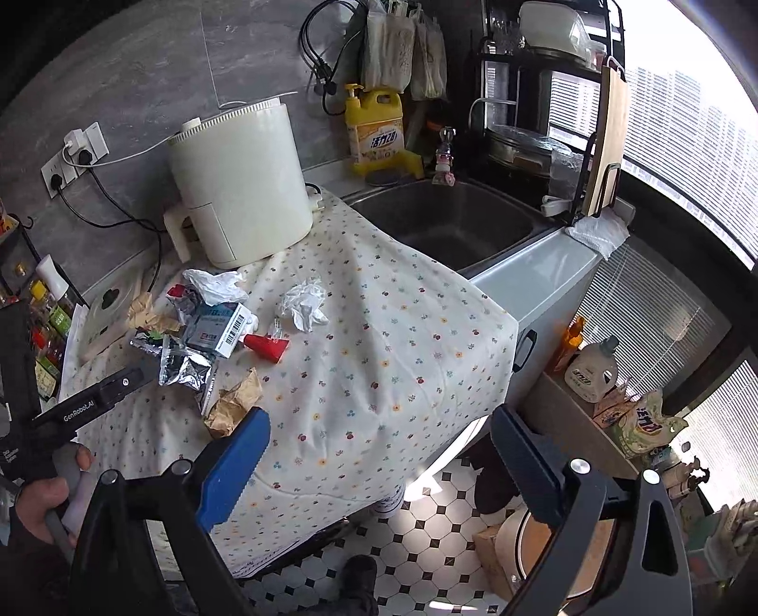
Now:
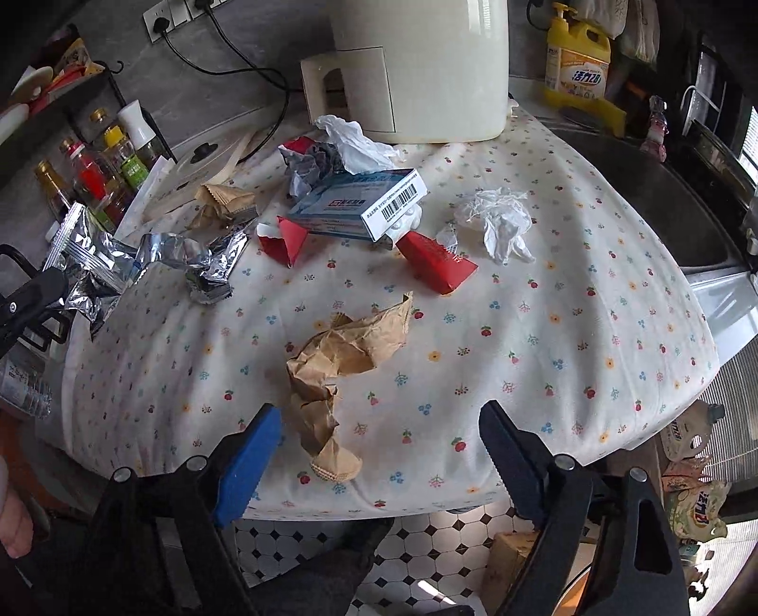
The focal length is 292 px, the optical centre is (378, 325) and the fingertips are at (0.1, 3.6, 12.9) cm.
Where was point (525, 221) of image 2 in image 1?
[318, 300]
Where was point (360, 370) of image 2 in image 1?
[242, 416]
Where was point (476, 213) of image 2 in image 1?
[285, 308]
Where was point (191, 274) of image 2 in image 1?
[136, 394]
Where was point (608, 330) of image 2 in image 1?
[381, 345]
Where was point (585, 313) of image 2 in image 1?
[363, 341]
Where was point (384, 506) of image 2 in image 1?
[280, 487]
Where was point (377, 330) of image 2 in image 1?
[240, 391]
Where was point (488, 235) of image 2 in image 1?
[296, 318]
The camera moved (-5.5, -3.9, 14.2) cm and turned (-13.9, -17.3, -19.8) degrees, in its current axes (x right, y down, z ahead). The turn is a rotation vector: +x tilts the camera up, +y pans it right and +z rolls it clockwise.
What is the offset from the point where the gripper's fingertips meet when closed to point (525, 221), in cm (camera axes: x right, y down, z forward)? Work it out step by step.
In image 1: (318, 300)
Lens distortion: too large to triangulate
Estimated depth ≈ 19.5 cm
Right of the camera ≈ 11.3 cm
Down from the camera ≈ -8.0 cm
Offset = (right, down, depth) - fingertips = (11.3, -8.0, 19.5) - (0.1, 3.6, 12.9) = (11.2, -11.6, 6.6) cm
Between the fingers? no
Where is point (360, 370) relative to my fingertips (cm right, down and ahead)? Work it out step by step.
In image 1: (242, 416)
Lens distortion: too large to triangulate
Estimated depth ≈ 16.2 cm
Right of the camera = (x - centre x) × depth / focal length = (360 - 378) × 16.2 / 292 = -1.0 cm
Down from the camera = (y - centre y) × depth / focal length = (370 - 325) × 16.2 / 292 = 2.5 cm
Offset = (right, down, depth) - fingertips = (-1.0, 2.5, 16.2) - (0.1, 3.6, 12.9) = (-1.1, -1.1, 3.3) cm
Between the fingers? no
